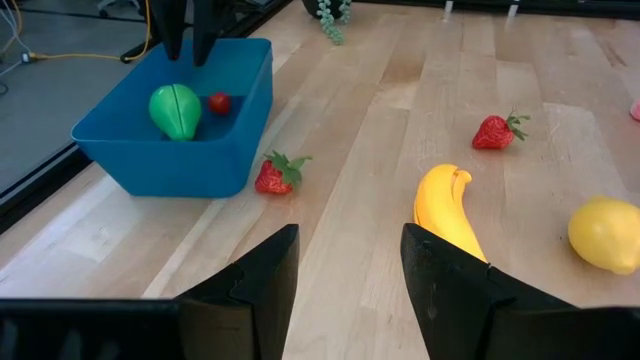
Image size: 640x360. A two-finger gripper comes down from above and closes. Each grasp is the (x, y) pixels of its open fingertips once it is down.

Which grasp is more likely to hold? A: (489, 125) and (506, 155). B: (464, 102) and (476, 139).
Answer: A

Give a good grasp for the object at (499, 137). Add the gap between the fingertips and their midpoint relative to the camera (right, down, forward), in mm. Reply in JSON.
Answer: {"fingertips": [[462, 122], [545, 145]], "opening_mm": 77, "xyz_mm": [175, -49, 315]}

